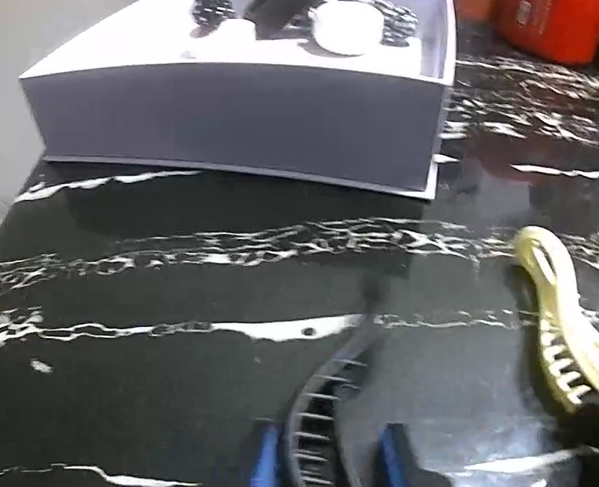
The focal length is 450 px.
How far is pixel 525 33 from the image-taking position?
0.35 meters

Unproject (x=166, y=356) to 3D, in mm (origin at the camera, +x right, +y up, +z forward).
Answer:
(-47, -38, 148)

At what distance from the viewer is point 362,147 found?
0.19 m

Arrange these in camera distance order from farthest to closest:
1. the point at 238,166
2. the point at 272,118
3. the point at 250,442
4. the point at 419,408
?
the point at 238,166
the point at 272,118
the point at 419,408
the point at 250,442

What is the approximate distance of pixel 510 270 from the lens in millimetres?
170

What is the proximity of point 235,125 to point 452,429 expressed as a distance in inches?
6.17

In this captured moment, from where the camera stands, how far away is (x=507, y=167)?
222 mm

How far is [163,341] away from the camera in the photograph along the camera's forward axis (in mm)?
153

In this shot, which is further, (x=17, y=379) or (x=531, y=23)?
(x=531, y=23)

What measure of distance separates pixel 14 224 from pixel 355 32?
0.831 ft

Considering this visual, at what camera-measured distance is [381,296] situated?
0.16m

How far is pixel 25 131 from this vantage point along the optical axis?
2.051 ft

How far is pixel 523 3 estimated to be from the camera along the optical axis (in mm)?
332

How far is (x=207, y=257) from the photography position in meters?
0.18

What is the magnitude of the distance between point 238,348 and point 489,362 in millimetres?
87

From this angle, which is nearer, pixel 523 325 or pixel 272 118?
pixel 523 325

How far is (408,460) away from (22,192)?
24.6 centimetres

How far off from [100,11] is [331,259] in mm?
554

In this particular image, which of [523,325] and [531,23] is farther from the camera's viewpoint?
[531,23]

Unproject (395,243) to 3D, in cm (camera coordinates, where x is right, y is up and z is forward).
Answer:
(3.9, 0.0, 18.1)

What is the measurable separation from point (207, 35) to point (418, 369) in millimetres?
282

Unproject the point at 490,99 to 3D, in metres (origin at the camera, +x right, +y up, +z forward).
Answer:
(0.128, 0.104, 0.279)

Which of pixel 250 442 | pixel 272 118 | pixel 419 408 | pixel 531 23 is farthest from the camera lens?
pixel 531 23
